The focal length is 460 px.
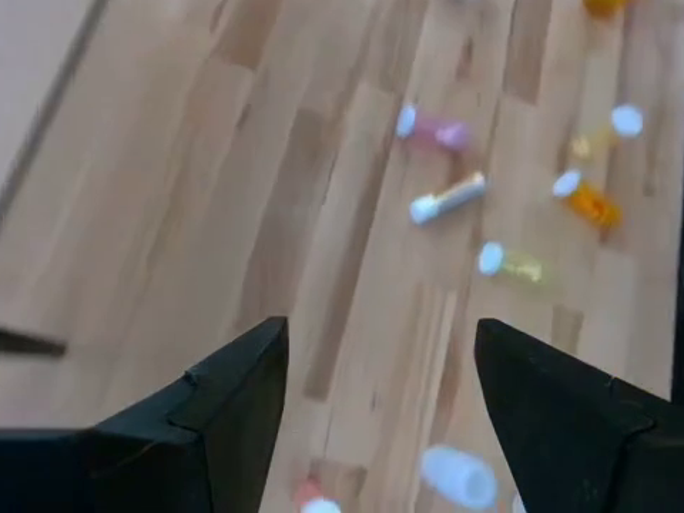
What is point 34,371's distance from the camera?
315 millimetres

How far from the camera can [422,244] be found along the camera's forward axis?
0.397 meters

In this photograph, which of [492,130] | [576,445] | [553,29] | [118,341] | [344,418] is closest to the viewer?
[576,445]

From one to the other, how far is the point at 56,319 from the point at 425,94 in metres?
0.356

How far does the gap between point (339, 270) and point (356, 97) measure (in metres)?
0.158

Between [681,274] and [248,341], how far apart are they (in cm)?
50.4

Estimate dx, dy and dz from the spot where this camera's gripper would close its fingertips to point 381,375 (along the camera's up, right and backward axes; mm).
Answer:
(-75, 19, -257)

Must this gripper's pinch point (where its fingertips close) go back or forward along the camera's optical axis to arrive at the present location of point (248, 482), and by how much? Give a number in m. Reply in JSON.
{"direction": "back", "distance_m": 0.032}

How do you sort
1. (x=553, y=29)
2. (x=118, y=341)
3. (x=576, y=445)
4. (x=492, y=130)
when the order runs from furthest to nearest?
(x=553, y=29) → (x=492, y=130) → (x=118, y=341) → (x=576, y=445)

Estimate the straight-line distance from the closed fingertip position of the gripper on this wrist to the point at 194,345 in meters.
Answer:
0.265

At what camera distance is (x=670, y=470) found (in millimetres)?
51

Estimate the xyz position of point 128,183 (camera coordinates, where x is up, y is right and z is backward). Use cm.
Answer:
(5.6, -16.3, -35.4)

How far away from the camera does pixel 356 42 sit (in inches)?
16.72

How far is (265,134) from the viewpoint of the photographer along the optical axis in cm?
38.6

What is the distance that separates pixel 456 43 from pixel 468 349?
294mm

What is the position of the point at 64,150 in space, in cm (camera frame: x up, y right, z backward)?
(8.0, -20.8, -34.8)

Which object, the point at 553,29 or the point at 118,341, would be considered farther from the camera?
the point at 553,29

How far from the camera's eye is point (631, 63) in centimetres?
49.7

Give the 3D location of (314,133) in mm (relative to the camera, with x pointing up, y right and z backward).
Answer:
(105, -24, -396)

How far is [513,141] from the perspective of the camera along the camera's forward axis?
0.440 m

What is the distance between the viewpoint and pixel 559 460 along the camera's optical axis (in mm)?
72

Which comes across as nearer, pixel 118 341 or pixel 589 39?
pixel 118 341

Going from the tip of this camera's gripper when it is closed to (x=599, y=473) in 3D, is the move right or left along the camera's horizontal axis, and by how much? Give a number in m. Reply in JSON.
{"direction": "right", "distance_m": 0.024}

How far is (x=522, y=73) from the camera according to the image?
0.460 m

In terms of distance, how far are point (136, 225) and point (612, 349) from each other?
42.3 centimetres

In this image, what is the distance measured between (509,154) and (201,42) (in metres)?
0.293

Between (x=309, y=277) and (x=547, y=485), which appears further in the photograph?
(x=309, y=277)
